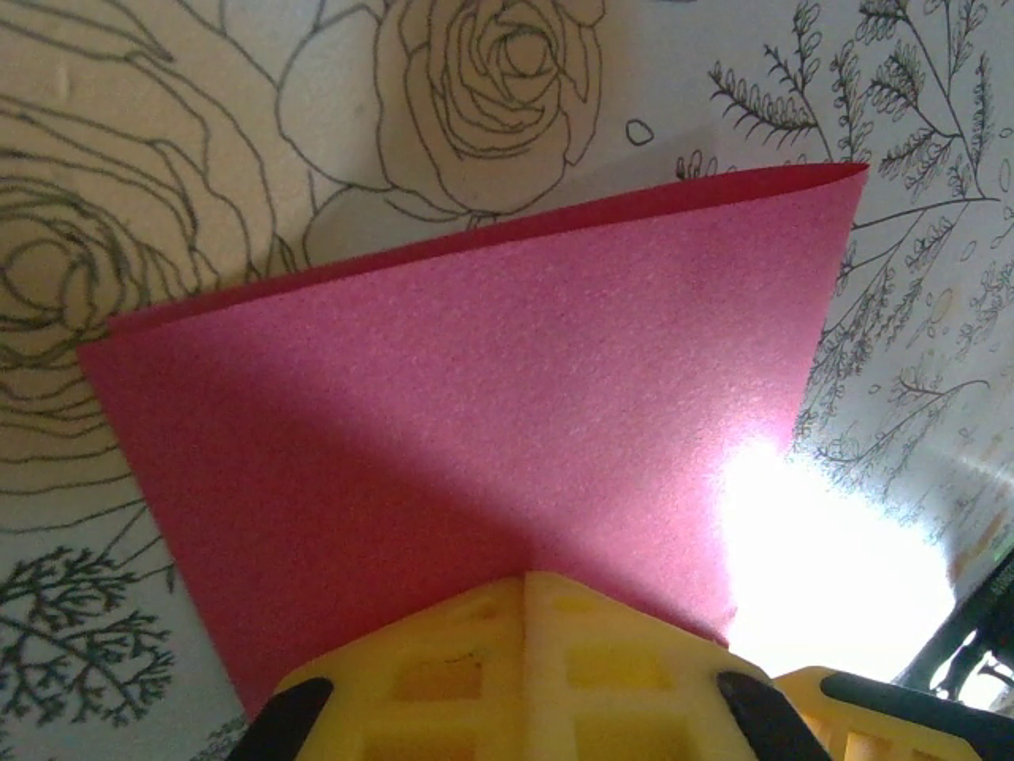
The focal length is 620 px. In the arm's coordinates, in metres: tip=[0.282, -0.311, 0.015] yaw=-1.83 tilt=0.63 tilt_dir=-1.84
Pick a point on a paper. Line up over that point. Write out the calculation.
Paper: at (360, 447)
Going straight down, the gripper lands at: (518, 601)
Error right in the image ≈ -0.023 m
Error up in the image ≈ 0.039 m
Image right, in the arm's axes = (cos(yaw), sin(yaw)) = (cos(-1.83), sin(-1.83)) = (-0.256, -0.967)
Image up, in the arm's axes = (-sin(yaw), cos(yaw)) = (0.967, -0.256)
Move = error right · image right + error up · image up = -0.023 · (-0.256, -0.967) + 0.039 · (0.967, -0.256) = (0.044, 0.012) m
New position = tip + move = (0.282, -0.311) + (0.044, 0.012) = (0.326, -0.299) m
Distance to move = √(0.044² + 0.012²) = 0.046 m
Lined up before the move (within 0.02 m)? 0.046 ≥ 0.02, so no
